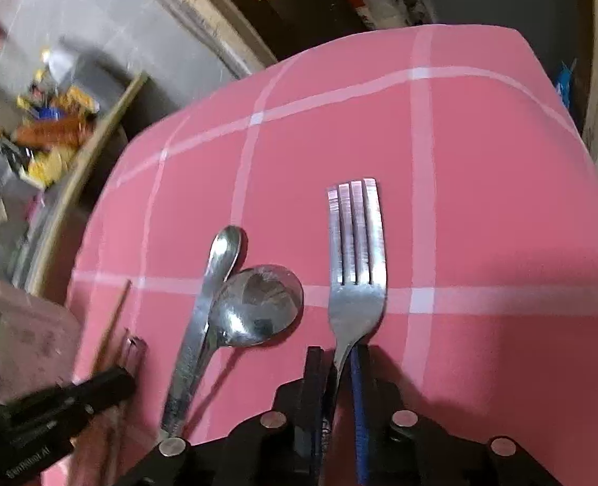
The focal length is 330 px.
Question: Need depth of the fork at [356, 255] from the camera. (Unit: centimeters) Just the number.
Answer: 11.9

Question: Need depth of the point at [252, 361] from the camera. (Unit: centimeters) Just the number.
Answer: 13.3

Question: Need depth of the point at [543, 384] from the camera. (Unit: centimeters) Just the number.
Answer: 6.7

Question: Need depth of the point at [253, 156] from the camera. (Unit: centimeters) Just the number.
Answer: 17.6

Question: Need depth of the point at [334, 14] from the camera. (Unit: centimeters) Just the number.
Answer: 107.7

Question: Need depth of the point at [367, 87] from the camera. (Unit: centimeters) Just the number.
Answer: 14.5

